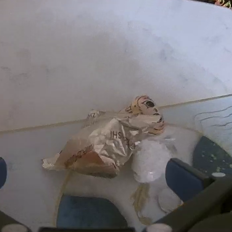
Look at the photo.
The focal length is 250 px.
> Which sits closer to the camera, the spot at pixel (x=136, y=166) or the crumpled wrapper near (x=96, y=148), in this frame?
Of the two, the spot at pixel (x=136, y=166) and the crumpled wrapper near (x=96, y=148), the one nearest the camera is the crumpled wrapper near (x=96, y=148).
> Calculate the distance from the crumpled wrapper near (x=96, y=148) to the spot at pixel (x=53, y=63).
distance from the crumpled wrapper near (x=96, y=148) to the spot at pixel (x=53, y=63) is roughly 0.170 metres
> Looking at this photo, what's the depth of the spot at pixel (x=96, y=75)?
The depth of the spot at pixel (x=96, y=75) is 0.331 metres.
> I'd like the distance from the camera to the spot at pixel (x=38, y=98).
From the lens, the spot at pixel (x=38, y=98) is about 0.291 metres away.
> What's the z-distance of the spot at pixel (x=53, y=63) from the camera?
The camera sees the spot at pixel (x=53, y=63) at a depth of 0.327 metres.
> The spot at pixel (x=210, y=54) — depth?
From where the picture was taken, the spot at pixel (x=210, y=54) is about 0.417 metres away.
